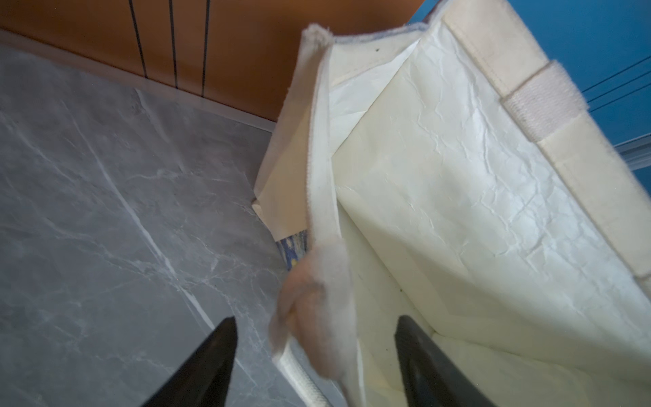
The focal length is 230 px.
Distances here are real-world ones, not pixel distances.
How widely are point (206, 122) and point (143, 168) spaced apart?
0.334 feet

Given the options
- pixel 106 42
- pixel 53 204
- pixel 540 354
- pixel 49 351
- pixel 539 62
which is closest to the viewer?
pixel 539 62

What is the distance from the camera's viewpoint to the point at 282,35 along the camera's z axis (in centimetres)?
27.4

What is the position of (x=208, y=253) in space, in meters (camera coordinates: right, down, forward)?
(-0.135, 0.061, 0.280)

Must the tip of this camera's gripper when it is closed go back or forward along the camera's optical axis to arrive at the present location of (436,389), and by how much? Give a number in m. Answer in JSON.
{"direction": "back", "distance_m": 0.027}

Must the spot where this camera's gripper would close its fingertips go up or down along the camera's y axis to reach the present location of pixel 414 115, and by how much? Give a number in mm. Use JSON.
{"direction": "up", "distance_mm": 122}

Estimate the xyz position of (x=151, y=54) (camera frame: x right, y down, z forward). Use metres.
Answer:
(-0.216, -0.176, 0.293)

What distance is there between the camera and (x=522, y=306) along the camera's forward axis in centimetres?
24.0

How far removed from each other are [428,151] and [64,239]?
368 mm

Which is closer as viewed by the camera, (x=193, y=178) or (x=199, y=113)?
(x=193, y=178)

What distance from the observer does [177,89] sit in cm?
33.1

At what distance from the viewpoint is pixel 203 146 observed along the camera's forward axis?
31.9cm

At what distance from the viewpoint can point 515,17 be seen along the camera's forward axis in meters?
0.141

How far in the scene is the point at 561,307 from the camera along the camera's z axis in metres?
0.216

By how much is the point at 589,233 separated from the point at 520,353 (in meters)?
0.178

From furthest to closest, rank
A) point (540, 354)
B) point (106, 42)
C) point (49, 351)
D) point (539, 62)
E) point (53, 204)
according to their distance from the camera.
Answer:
point (106, 42) → point (540, 354) → point (53, 204) → point (49, 351) → point (539, 62)

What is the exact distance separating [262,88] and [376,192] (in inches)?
8.85

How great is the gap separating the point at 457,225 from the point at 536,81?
0.141m

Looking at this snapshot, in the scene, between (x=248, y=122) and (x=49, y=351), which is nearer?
(x=49, y=351)

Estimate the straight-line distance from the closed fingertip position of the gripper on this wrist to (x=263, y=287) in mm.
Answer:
220

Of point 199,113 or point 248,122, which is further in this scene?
point 248,122

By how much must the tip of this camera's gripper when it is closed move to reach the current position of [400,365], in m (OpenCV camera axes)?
(0.034, 0.014, 0.000)

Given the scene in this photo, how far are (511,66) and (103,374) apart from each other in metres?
0.404

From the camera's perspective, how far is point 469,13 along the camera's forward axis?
0.146 m

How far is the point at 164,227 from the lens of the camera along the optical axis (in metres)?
0.268

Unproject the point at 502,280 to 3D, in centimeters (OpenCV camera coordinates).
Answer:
(19.5, 8.0, 24.0)

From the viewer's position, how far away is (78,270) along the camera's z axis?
22.3 cm
